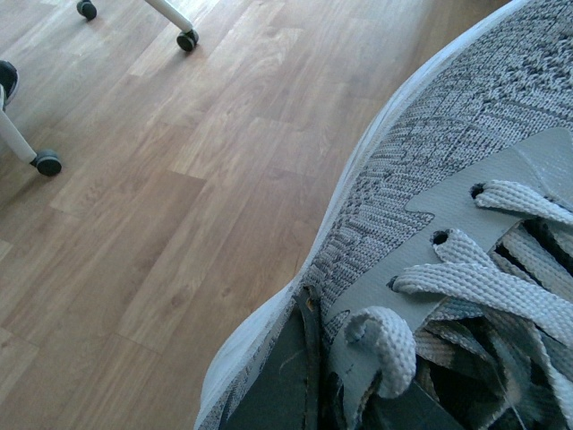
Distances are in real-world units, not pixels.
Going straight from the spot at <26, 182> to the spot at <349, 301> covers 100 cm.
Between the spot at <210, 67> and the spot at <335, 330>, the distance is 98 cm.
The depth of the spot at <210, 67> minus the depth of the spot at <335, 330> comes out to 86 cm.
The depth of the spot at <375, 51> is 85 cm.
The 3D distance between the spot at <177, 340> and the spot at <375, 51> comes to 76 cm.
